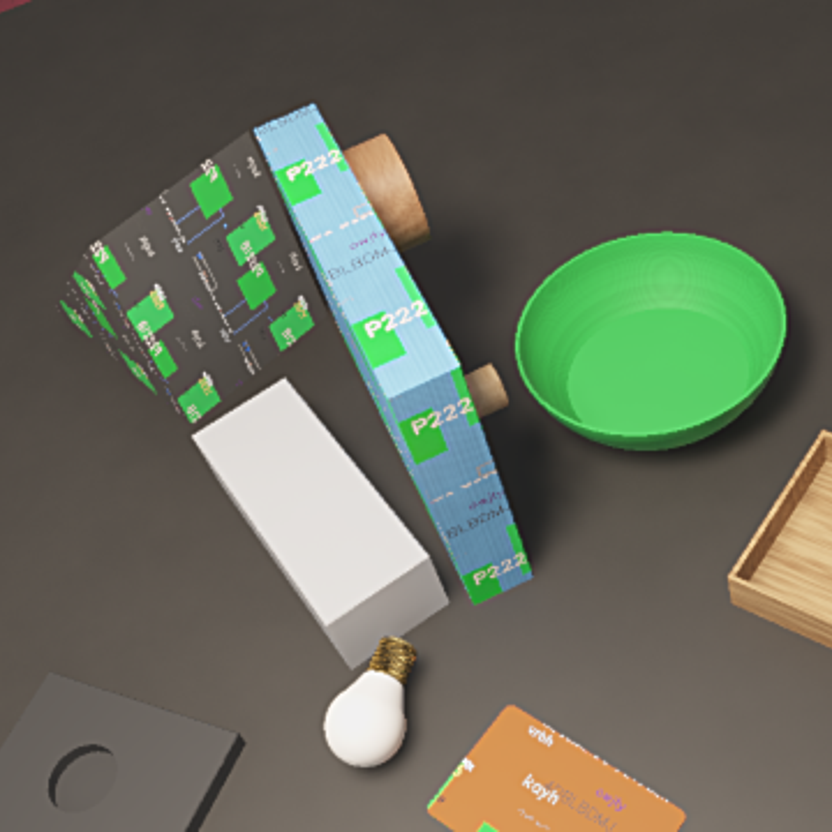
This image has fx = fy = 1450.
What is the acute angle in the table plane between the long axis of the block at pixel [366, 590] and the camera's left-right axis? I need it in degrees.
59
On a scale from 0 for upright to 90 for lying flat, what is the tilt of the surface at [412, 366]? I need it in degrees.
90
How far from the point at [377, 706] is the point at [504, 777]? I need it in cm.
5.6
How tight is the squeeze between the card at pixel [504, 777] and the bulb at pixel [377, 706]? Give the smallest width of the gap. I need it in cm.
2.3
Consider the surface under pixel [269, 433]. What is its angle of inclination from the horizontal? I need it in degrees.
0
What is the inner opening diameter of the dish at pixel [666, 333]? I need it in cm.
11.7
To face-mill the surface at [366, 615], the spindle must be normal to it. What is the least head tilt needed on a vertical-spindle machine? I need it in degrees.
89
